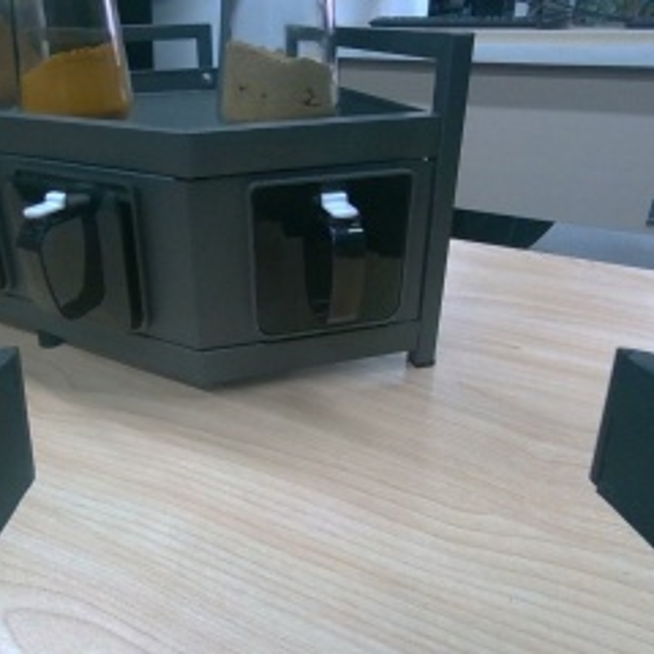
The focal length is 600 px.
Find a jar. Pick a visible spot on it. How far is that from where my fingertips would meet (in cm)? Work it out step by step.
Where the fingertips would meet: pixel (305, 362), depth ≈ 11.2 cm
Jar: pixel (276, 44), depth ≈ 34.5 cm
Ahead = object depth − fingertip depth = 34.5 − 11.2 = 23.3 cm
Right of the fingertips ≈ 0.2 cm
Down from the fingertips ≈ -17.2 cm
Straight-line distance = √(ahead² + right² + down²) = √(23.3² + 0.2² + (-17.2)²) = 29.0 cm
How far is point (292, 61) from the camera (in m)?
0.344
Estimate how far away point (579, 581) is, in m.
0.245
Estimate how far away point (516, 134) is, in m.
1.570
